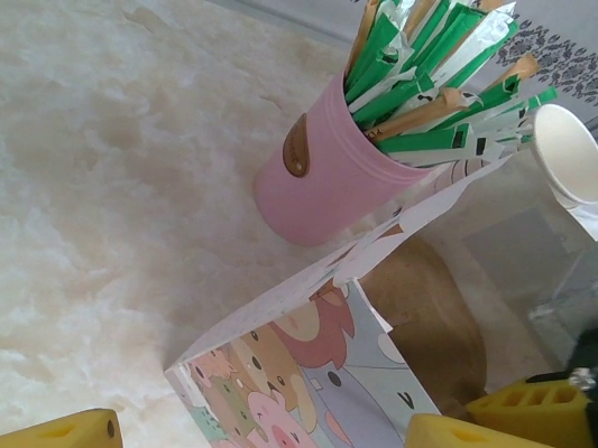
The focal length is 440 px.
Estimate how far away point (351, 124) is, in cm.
30.6
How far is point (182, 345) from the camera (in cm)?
36.7
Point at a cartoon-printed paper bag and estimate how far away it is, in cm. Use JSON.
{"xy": [299, 386], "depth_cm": 17.9}
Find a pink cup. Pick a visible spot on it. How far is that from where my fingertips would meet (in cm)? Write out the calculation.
Where the fingertips would meet: at (264, 433), depth ≈ 9.4 cm
Pink cup: at (329, 178), depth ≈ 34.9 cm
Forward = object depth − fingertip depth = 34.9 − 9.4 = 25.5 cm
Right of the fingertips ≈ 5.3 cm
Down from the fingertips ≈ -10.9 cm
Total distance = √(forward² + right² + down²) = √(25.5² + 5.3² + (-10.9)²) = 28.2 cm
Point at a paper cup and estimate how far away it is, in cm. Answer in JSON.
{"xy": [568, 156], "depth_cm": 35.6}
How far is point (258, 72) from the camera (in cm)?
49.5
